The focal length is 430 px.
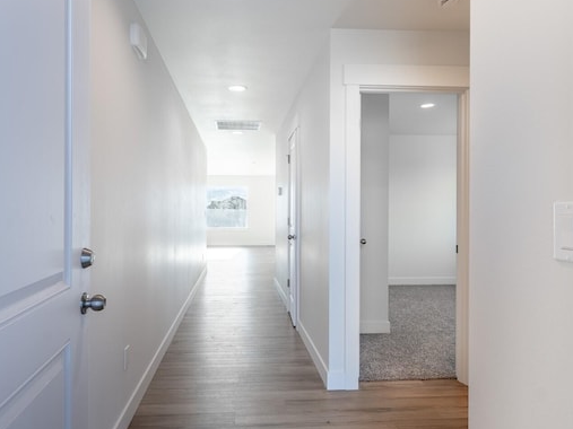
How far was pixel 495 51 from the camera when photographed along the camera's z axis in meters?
1.08

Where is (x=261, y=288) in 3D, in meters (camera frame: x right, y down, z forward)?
(-0.38, 1.16, 6.65)

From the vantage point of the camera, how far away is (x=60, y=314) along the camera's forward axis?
96 centimetres

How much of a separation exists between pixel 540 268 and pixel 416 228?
6.18 m

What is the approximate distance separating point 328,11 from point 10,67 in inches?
85.7

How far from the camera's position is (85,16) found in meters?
1.16

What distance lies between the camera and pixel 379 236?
4177 mm

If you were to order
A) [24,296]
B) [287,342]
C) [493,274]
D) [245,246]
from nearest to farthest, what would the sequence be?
[24,296], [493,274], [287,342], [245,246]

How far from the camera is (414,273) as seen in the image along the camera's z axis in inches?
270

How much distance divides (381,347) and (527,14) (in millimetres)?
3163

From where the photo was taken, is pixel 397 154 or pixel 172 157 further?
pixel 397 154

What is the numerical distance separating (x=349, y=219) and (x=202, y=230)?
5.25 meters

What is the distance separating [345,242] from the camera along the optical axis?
2.80 m

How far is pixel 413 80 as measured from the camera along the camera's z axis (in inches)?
112

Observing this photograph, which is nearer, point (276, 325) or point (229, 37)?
point (229, 37)

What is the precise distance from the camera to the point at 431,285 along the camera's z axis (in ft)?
22.3

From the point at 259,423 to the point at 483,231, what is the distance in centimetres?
173

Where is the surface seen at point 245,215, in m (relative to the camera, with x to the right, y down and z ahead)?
(-1.34, 0.04, 14.45)

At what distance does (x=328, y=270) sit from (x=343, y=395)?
81 cm

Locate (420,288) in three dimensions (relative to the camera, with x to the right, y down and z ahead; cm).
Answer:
(212, 117, 655)

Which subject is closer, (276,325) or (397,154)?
(276,325)

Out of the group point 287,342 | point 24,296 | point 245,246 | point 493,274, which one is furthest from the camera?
point 245,246

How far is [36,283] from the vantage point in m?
0.85
